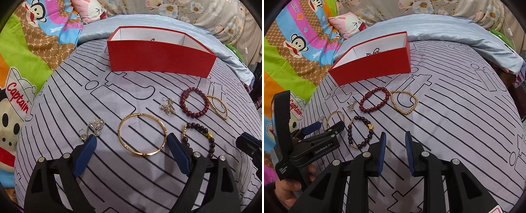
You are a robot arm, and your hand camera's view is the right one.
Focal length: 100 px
How far is the sheet @ (460,114) from me, looking through this camera? Use a full sentence.
Answer:
In camera coordinates, the sheet @ (460,114) has a depth of 14 centimetres.
Report the depth value at the surface at (479,145). Use a full sentence.
Answer:
The surface at (479,145) lies at roughly 11 centimetres from the camera.
Estimate the camera's range to the surface at (407,187). Use a full sentence.
Answer:
The distance from the camera to the surface at (407,187) is 11 centimetres.
How far apart are the surface at (407,187) and the sheet @ (460,114) in real space, point to point? Use a full sentence.
Answer:
Measured point to point, the surface at (407,187) and the sheet @ (460,114) are 14 centimetres apart.
